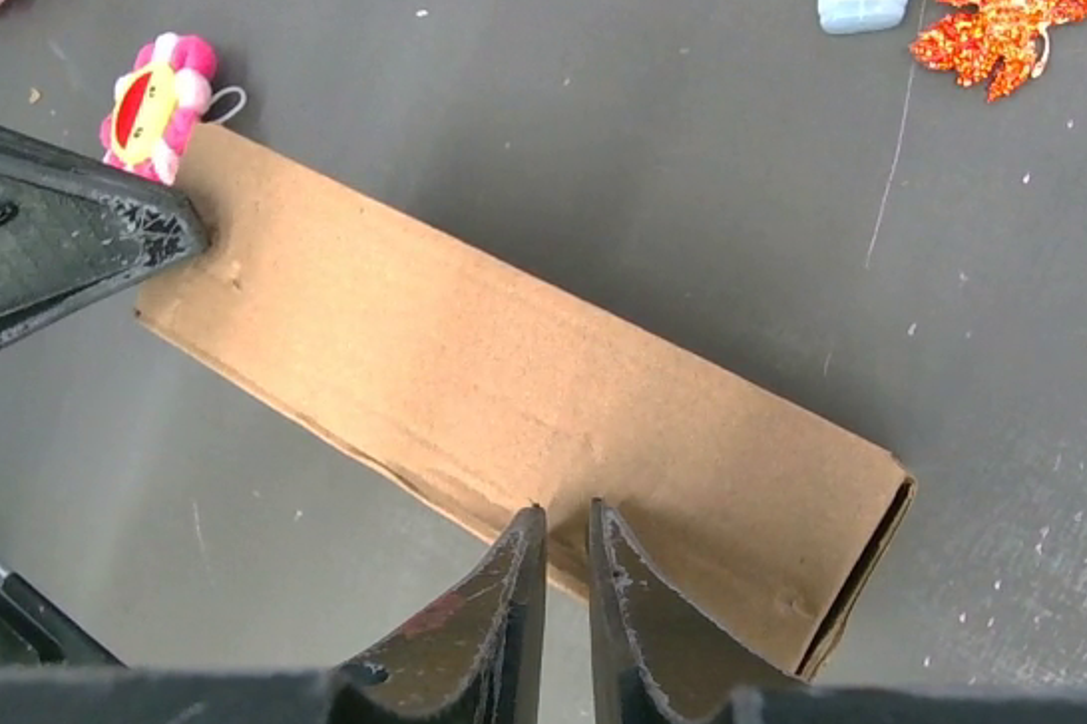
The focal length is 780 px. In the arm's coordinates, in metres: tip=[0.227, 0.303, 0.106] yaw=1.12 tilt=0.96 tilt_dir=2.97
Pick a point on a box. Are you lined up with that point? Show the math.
Box: at (494, 392)
Going straight down, the gripper lands at: (572, 523)
Error right in the image: about -0.017 m
Error up in the image: about 0.026 m
Image right, in the arm's axes = (cos(yaw), sin(yaw)) = (cos(1.12), sin(1.12)) = (0.436, 0.900)
Image up, in the arm's axes = (-sin(yaw), cos(yaw)) = (-0.900, 0.436)
Move = error right * image right + error up * image up = -0.017 * (0.436, 0.900) + 0.026 * (-0.900, 0.436) = (-0.031, -0.004) m
Goal = tip + move = (0.227, 0.303) + (-0.031, -0.004) = (0.196, 0.299) m
Distance to move = sqrt((-0.031)^2 + (-0.004)^2) = 0.031 m
Lined up (within 0.02 m)? 0.031 >= 0.02, so no
